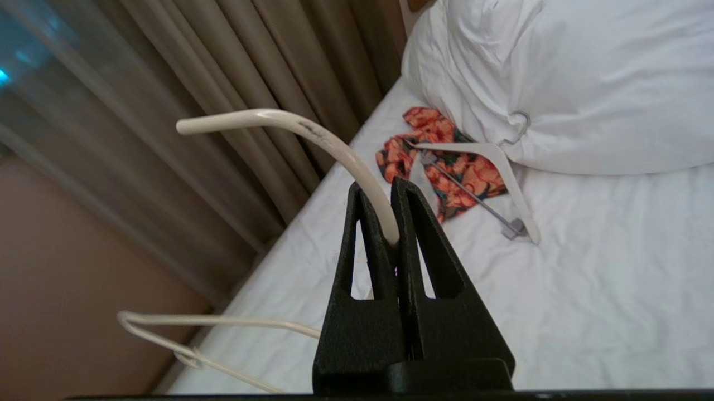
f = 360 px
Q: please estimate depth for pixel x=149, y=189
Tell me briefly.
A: From the viewpoint of this photo, pixel x=149, y=189 is 1490 millimetres away.
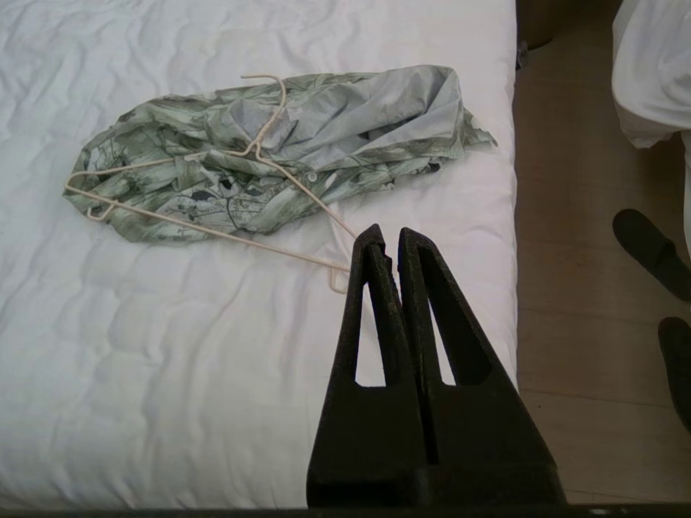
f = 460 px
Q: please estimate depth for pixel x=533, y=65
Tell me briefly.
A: From the viewpoint of this photo, pixel x=533, y=65 is 1493 millimetres away.
